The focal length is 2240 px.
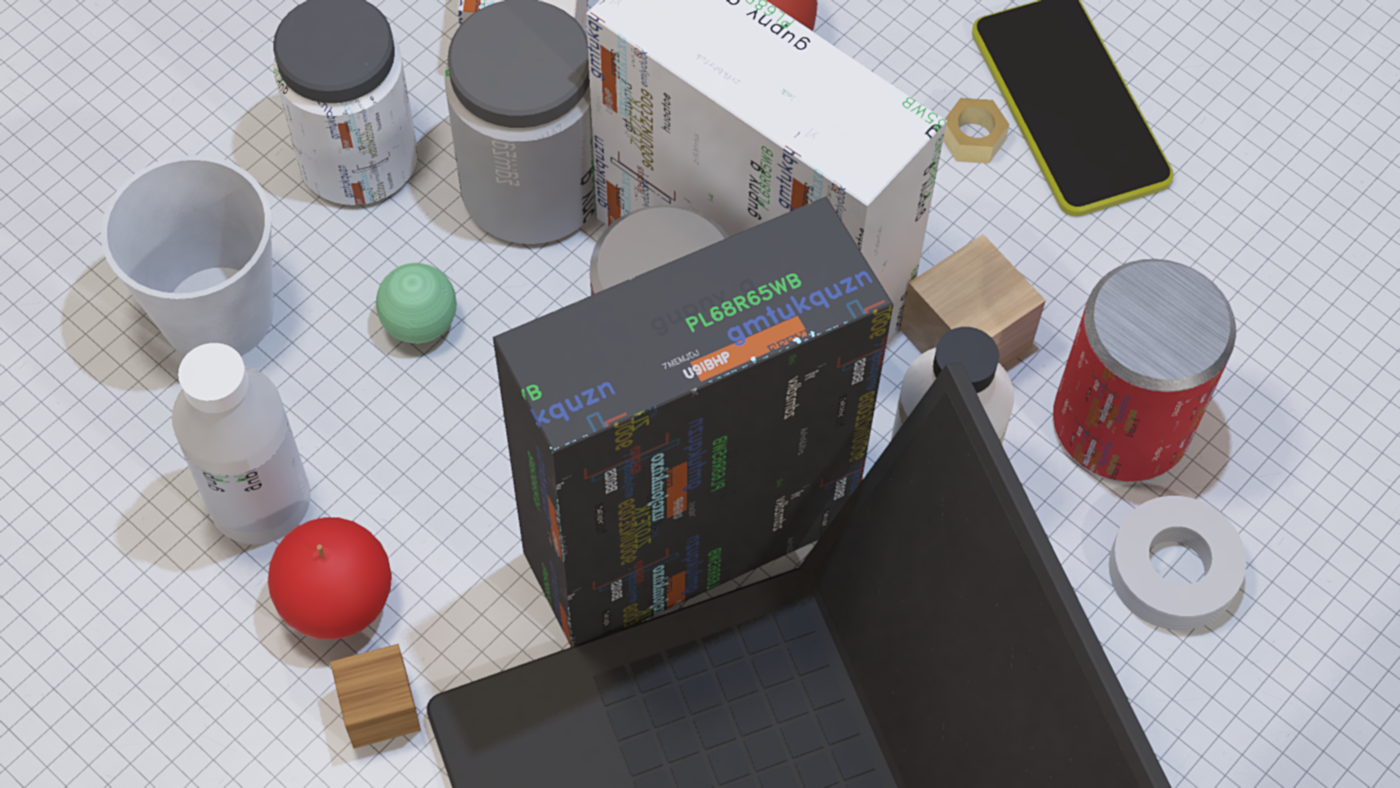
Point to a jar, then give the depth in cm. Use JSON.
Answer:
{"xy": [522, 120], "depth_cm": 112.6}

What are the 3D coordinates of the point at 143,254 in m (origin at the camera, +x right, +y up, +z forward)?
(-0.291, 0.073, 1.172)

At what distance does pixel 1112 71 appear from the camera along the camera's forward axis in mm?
1281

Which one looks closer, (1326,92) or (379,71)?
(379,71)

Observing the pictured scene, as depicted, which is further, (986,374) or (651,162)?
(651,162)

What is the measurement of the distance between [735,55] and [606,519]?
233mm

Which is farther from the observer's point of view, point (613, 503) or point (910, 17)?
point (910, 17)

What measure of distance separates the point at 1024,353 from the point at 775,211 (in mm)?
190

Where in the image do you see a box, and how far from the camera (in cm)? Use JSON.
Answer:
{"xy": [692, 418], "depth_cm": 95.6}

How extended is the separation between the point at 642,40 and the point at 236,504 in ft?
0.99

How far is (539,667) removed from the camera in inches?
43.47

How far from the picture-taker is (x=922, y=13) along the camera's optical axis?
4.292ft

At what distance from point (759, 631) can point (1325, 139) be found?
447mm

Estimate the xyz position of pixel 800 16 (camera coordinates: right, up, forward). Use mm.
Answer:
(56, 209, 1239)

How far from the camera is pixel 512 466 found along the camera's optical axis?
1050 mm

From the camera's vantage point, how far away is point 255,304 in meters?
1.16

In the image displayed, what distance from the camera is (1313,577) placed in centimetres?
114.5

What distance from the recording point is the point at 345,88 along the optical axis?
45.08 inches

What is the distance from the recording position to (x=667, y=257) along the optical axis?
3.610ft
